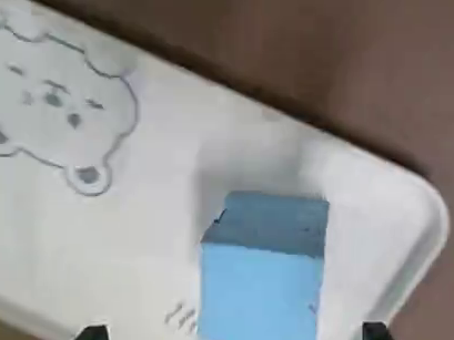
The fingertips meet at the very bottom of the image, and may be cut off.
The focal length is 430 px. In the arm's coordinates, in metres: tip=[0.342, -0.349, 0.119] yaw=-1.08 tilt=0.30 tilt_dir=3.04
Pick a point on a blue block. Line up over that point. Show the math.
Blue block: pixel (259, 294)
Spot straight below the gripper: (265, 250)
Offset right in the picture ≈ -0.003 m
Offset up in the picture ≈ -0.022 m
Picture right, in the arm's axes = (cos(yaw), sin(yaw)) = (cos(-1.08), sin(-1.08)) = (0.471, -0.882)
Picture up, in the arm's axes = (-sin(yaw), cos(yaw)) = (0.882, 0.471)
Move = offset right * picture right + offset up * picture up = -0.003 * (0.471, -0.882) + (-0.022) * (0.882, 0.471) = (-0.021, -0.008) m
Goal = tip + move = (0.342, -0.349) + (-0.021, -0.008) = (0.321, -0.357) m
Distance to move = sqrt((-0.021)^2 + (-0.008)^2) = 0.022 m
Lined up to begin with (within 0.02 m)? 0.022 >= 0.02, so no
